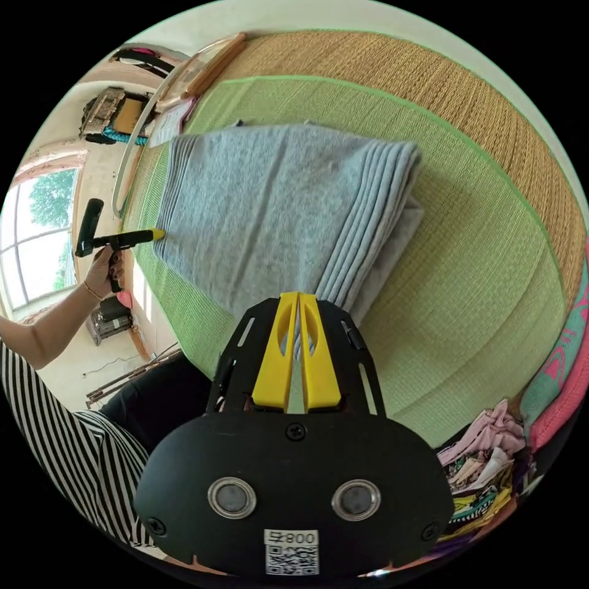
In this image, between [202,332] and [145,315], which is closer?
[202,332]

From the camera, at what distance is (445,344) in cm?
20.6

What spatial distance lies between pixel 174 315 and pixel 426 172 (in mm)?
704

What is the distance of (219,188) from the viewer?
0.270m

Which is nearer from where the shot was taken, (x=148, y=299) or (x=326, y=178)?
(x=326, y=178)

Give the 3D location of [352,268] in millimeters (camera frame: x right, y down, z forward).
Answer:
(70, -39, 214)

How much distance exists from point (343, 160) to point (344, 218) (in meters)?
0.084

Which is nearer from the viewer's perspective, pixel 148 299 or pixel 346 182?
pixel 346 182

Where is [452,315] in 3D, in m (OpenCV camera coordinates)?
(0.230, 0.024, 0.195)

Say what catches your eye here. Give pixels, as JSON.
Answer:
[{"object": "green mat", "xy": [478, 257]}, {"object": "folded sweater", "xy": [276, 202]}]

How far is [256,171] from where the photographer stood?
0.764ft

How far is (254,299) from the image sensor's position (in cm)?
32.0

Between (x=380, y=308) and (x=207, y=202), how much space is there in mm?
374

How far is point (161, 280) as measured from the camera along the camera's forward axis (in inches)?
18.98

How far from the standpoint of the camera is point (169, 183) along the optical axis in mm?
304

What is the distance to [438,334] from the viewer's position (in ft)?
0.687

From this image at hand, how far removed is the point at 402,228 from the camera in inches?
7.41

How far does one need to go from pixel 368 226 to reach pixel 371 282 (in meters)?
0.073
